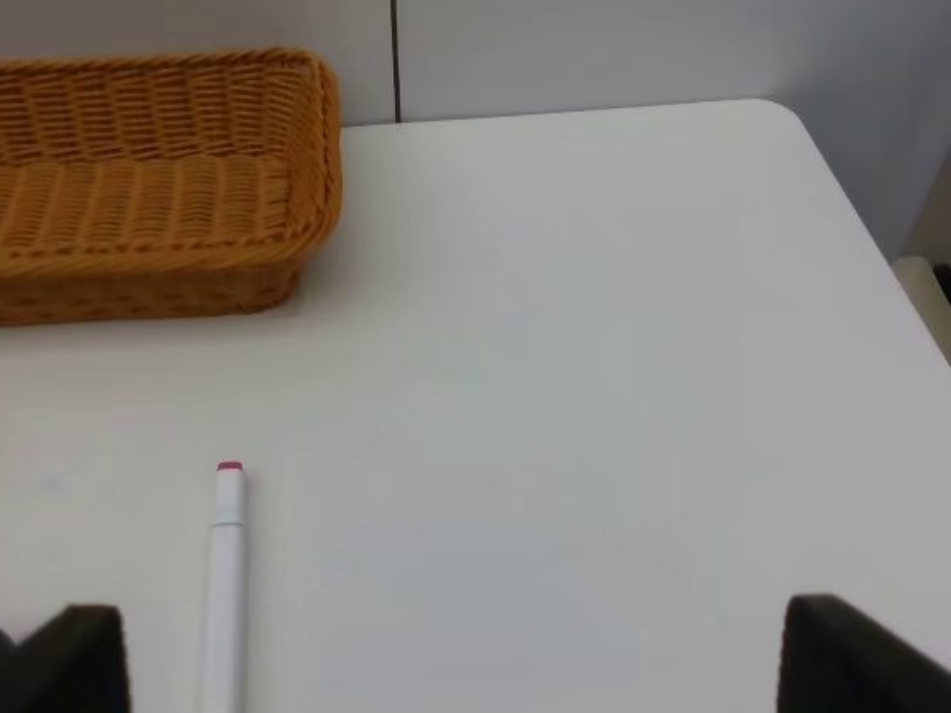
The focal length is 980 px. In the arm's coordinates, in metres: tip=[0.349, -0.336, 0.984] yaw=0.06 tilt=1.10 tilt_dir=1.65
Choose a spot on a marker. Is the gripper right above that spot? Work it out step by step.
Marker: at (222, 623)
Spot straight below the gripper: below the picture
Error right in the picture ≈ -0.095 m
Error up in the picture ≈ 0.141 m
Picture right, in the arm's axes = (cos(yaw), sin(yaw)) = (cos(0.06), sin(0.06)) = (0.998, 0.060)
Picture up, in the arm's axes = (-sin(yaw), cos(yaw)) = (-0.060, 0.998)
Move = error right · picture right + error up · picture up = -0.095 · (0.998, 0.060) + 0.141 · (-0.060, 0.998) = (-0.103, 0.135) m
Target = tip + move = (0.349, -0.336) + (-0.103, 0.135) = (0.246, -0.201) m
Distance to move = √((-0.103)² + 0.135²) = 0.170 m
Lined up (within 0.02 m)? 0.170 ≥ 0.02, so no
